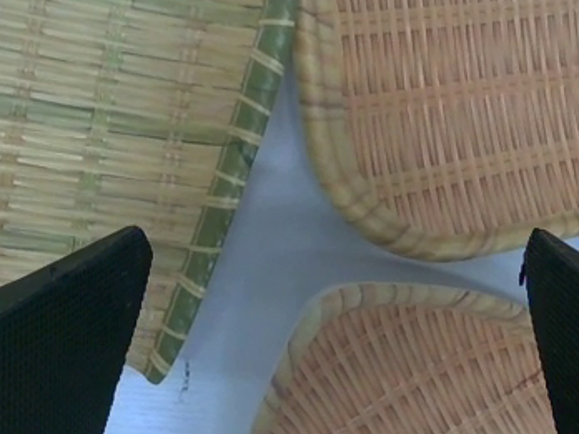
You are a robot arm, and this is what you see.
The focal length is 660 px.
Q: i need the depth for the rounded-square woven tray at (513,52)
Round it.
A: The rounded-square woven tray at (513,52) sits about 11 inches away.
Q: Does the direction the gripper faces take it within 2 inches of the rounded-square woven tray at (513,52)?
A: No.
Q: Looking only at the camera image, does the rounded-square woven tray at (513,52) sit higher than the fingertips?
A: Yes.
